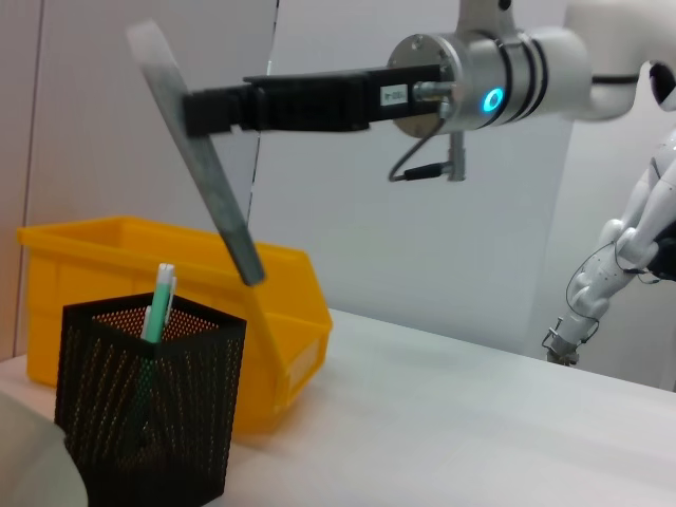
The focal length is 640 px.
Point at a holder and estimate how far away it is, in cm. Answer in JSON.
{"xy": [149, 406], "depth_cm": 32.1}
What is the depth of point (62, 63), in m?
0.53
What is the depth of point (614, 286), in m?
1.83
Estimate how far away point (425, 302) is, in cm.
84.4
